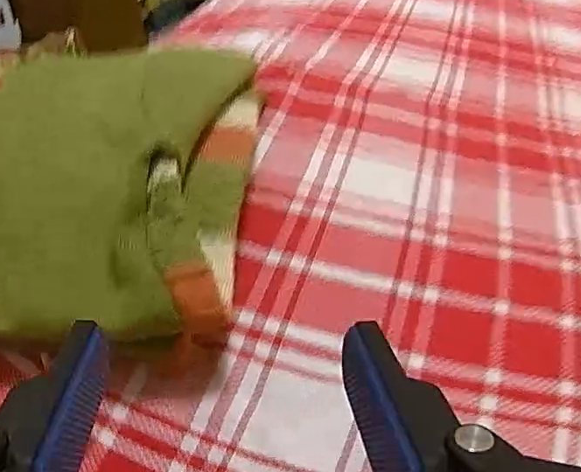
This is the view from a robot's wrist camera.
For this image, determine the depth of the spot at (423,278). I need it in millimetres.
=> 276 millimetres
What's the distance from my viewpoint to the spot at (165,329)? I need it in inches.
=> 8.8 inches
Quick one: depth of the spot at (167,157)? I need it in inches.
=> 9.8 inches
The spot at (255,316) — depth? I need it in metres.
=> 0.263 metres
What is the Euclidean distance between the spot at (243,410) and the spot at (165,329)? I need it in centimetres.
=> 5.1 centimetres
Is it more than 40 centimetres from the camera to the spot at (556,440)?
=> no
